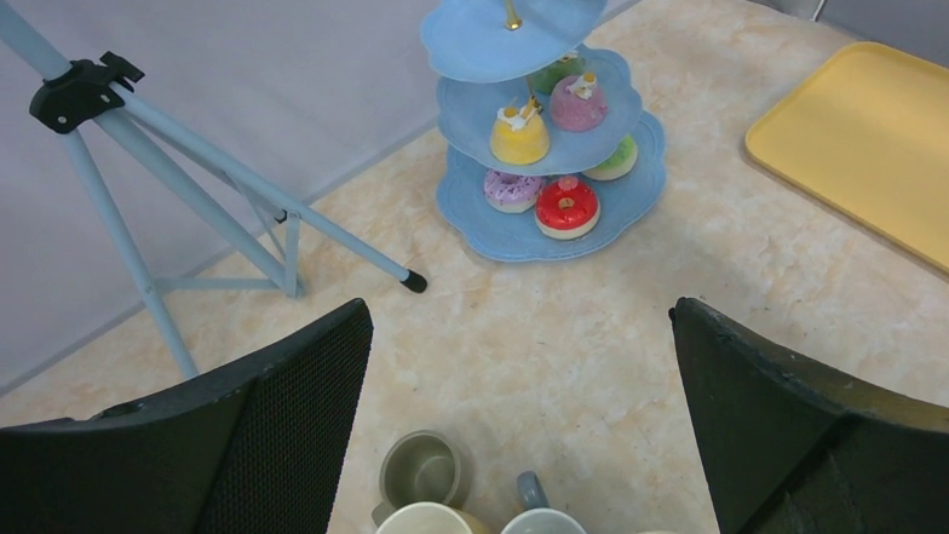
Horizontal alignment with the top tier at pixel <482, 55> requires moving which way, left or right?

Confirmed: left.

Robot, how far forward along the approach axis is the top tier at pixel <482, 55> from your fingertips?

That'd be 12.1 inches.

